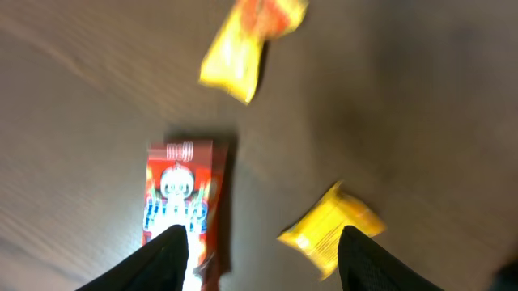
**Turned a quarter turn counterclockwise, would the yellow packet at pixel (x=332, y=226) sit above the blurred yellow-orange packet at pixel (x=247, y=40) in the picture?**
yes

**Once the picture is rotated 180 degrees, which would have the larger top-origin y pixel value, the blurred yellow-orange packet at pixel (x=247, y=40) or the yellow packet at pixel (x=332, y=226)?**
the blurred yellow-orange packet

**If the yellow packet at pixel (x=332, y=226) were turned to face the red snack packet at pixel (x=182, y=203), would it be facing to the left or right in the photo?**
left

